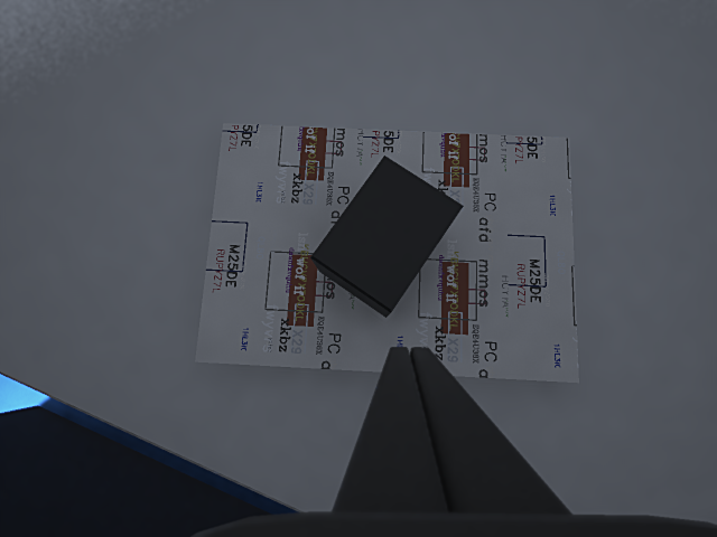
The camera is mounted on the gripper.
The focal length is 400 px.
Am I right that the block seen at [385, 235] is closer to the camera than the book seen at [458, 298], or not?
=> yes
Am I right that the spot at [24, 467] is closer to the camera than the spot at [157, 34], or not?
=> no
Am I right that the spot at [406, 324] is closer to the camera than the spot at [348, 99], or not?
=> yes
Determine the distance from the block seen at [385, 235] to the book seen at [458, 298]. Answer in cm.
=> approx. 6.7 centimetres
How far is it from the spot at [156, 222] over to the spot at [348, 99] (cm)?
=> approx. 14.8 centimetres
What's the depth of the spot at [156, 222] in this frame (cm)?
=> approx. 25.6 centimetres
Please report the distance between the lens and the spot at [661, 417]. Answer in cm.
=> approx. 23.2 centimetres
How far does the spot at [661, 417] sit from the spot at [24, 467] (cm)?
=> approx. 97.9 centimetres
